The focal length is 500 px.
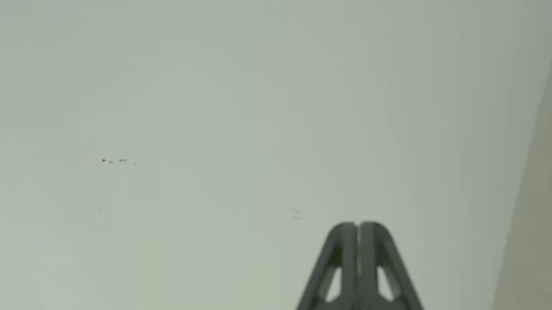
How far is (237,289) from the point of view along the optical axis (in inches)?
27.53

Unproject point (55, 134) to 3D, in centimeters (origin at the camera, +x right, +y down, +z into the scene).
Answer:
(-25.6, -2.1, 62.6)

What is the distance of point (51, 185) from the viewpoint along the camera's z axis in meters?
0.656

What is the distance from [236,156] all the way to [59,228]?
10.34 inches

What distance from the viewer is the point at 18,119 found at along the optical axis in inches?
24.57

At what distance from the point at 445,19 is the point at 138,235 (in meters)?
0.466

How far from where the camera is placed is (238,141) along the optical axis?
603mm

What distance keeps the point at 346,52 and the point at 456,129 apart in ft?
0.510

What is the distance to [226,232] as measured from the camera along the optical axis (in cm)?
65.7

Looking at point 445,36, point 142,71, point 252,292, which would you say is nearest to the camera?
point 445,36

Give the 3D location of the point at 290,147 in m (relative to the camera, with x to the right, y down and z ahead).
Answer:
(0.018, -0.008, 0.598)

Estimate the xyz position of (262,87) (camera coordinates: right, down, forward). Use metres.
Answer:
(-0.014, -0.075, 0.577)

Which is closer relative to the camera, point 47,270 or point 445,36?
point 445,36

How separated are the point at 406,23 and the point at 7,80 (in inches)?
17.62

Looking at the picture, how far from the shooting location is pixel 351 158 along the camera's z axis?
593 millimetres

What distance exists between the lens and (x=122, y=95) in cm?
59.8

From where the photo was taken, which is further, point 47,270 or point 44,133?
point 47,270

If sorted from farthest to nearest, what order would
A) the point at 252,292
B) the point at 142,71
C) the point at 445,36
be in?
the point at 252,292, the point at 142,71, the point at 445,36

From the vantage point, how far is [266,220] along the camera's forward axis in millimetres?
643

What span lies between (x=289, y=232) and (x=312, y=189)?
0.073 m

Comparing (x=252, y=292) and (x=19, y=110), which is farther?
(x=252, y=292)

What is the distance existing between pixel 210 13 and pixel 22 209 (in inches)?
13.96

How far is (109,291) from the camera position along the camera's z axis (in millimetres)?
723
